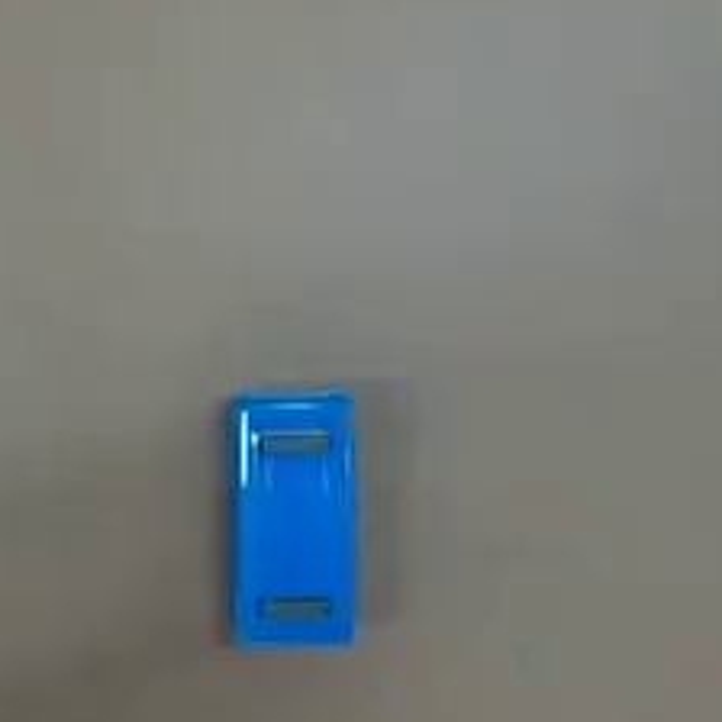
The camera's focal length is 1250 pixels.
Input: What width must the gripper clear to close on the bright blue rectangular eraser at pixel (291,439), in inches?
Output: Something like 2.0 in.
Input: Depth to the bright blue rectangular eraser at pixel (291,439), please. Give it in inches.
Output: Its depth is about 20.5 in.
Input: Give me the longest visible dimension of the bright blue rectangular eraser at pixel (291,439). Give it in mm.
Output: close to 108 mm
